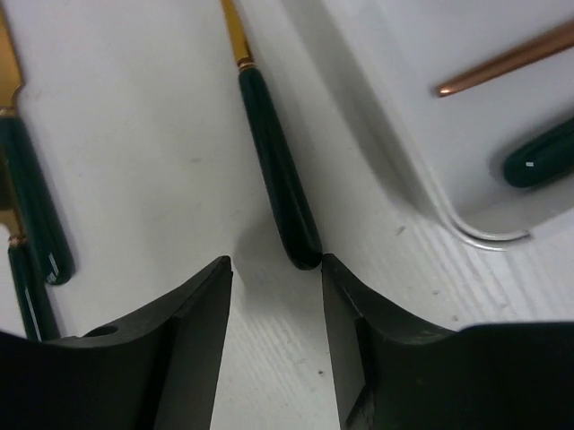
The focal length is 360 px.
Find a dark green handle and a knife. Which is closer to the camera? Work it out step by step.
Dark green handle: at (291, 212), depth: about 14.1 cm
Knife: at (39, 320), depth: about 17.3 cm
Comparison: 14.1 < 17.3
Answer: dark green handle
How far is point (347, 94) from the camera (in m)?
0.137
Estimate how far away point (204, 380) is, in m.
0.105
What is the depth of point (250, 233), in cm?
15.4
